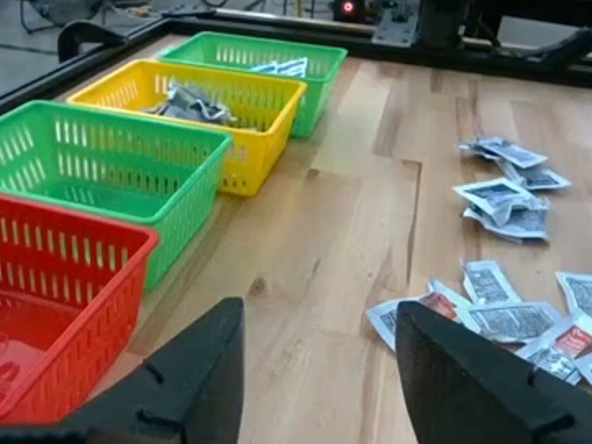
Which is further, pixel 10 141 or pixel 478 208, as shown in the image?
pixel 478 208

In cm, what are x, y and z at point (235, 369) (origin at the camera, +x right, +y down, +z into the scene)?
(-1.0, 2.5, 8.8)

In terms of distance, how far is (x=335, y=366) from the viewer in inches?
10.34

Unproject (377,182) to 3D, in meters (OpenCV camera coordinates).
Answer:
(0.064, -0.031, 0.422)

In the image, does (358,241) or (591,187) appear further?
(591,187)

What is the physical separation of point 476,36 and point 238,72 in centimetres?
44.6

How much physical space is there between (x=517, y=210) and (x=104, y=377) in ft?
0.977

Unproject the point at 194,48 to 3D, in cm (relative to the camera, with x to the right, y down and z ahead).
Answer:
(-10.3, -17.4, 53.2)

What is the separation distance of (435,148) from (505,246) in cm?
15.2

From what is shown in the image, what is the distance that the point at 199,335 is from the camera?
85mm

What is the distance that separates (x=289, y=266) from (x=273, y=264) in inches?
0.40

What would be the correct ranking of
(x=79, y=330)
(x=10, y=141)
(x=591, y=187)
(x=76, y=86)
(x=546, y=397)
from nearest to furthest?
(x=546, y=397), (x=79, y=330), (x=10, y=141), (x=591, y=187), (x=76, y=86)

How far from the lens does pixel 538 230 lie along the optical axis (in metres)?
0.369

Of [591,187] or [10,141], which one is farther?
[591,187]

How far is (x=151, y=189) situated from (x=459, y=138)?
0.965ft

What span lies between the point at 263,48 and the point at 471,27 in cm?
36.4

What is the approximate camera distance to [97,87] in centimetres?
41.3

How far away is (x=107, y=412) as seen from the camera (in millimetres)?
60

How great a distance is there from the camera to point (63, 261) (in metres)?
0.268

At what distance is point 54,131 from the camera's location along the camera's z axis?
0.375 m

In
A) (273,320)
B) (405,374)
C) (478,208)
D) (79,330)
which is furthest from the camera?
(478,208)

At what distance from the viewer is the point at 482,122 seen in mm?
550

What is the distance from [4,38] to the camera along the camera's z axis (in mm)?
3512
